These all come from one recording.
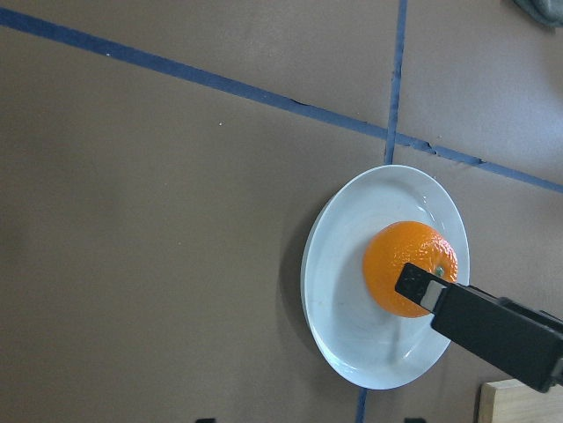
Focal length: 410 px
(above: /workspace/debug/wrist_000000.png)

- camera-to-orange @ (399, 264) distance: 314 millimeters.
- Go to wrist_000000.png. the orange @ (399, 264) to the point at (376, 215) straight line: 55 millimeters.
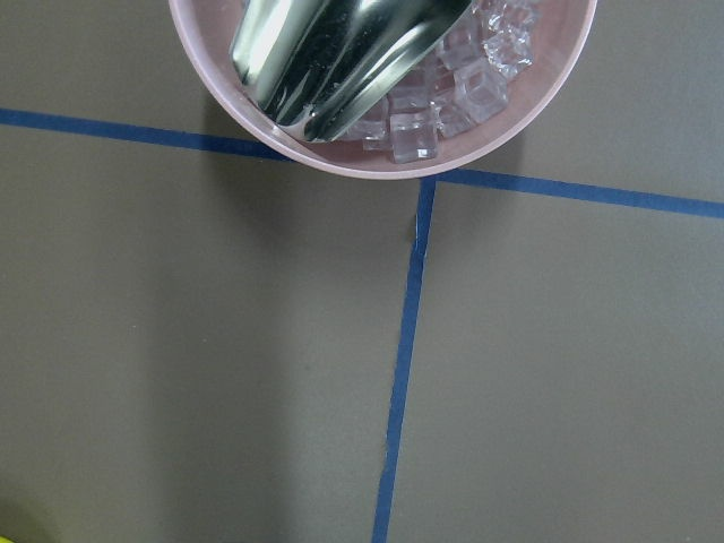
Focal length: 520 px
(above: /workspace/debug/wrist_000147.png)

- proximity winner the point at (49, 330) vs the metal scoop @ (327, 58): The metal scoop @ (327, 58).
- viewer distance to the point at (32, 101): 333 millimeters.
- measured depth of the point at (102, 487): 353 millimeters.
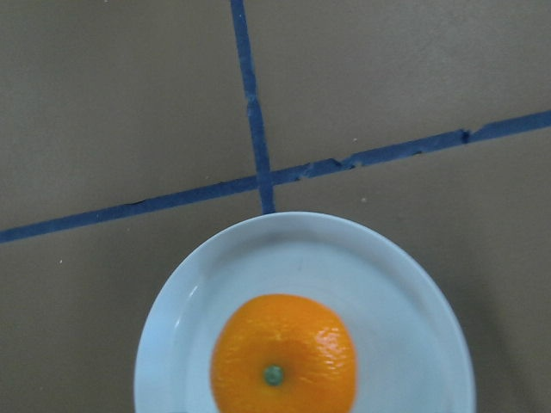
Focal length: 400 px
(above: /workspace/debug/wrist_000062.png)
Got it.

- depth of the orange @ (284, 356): 198 millimeters.
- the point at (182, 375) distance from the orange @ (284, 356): 87 millimeters.
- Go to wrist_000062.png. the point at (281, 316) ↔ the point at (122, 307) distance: 125 millimeters.
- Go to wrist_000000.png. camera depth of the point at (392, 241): 322 millimeters.
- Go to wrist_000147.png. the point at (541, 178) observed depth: 344 millimeters.
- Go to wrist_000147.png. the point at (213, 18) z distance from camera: 268 millimeters.
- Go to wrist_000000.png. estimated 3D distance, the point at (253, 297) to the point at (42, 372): 137 millimeters.
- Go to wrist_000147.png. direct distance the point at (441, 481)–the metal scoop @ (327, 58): 279 millimeters.
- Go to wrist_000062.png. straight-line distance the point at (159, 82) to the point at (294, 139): 118 millimeters.
